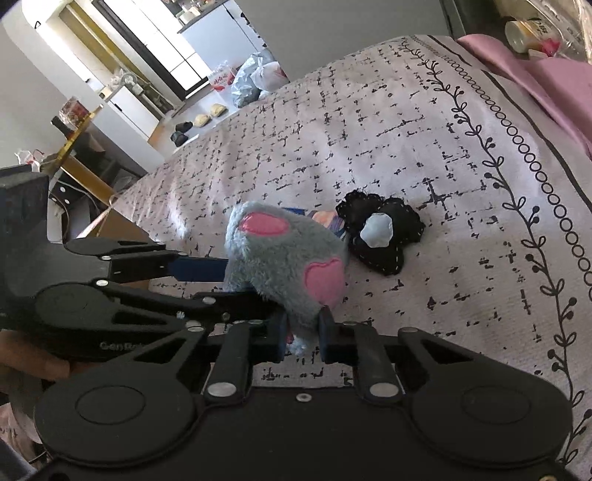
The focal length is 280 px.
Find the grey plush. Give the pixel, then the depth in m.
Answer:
[285, 255], 0.137 m

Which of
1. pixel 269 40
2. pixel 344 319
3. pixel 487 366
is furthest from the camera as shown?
pixel 269 40

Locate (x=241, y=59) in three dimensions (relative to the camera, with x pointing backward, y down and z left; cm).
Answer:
(-211.5, -173.4, 57.4)

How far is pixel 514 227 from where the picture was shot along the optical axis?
151 mm

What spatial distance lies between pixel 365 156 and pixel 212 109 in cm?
203.2

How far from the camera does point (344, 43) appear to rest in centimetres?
110.2

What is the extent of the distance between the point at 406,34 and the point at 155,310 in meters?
1.55

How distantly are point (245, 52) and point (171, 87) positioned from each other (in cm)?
117.5

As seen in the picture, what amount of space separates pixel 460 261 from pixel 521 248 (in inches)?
1.83

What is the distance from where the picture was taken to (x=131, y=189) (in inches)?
24.15

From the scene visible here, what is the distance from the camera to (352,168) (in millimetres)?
262

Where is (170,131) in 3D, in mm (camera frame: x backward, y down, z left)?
(-2348, -1132, 1317)

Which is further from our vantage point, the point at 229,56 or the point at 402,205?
the point at 229,56

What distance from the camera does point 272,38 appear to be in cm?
106.8

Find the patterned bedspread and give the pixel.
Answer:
(407,148)

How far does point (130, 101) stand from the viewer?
87.08 inches

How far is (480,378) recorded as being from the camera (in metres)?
0.05

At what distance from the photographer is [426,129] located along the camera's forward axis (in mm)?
229

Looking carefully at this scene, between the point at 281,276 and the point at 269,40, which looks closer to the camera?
the point at 281,276
